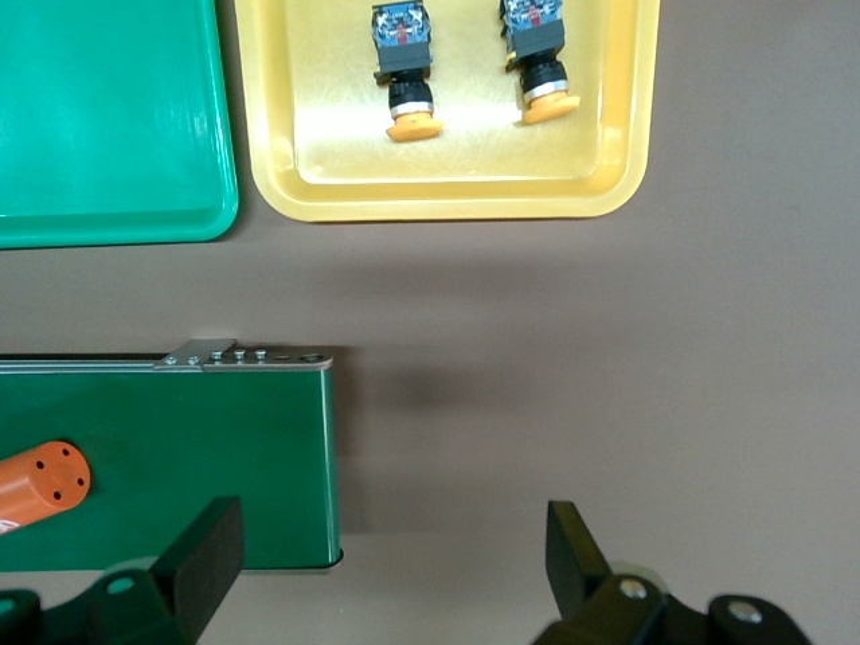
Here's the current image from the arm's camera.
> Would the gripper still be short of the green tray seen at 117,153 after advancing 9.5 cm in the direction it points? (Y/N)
Y
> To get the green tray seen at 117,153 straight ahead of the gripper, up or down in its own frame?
up
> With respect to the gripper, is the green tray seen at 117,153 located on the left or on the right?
left
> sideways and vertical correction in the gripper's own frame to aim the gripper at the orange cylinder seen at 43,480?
left by 23.6 cm / down by 5.8 cm
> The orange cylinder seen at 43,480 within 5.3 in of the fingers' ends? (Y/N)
N
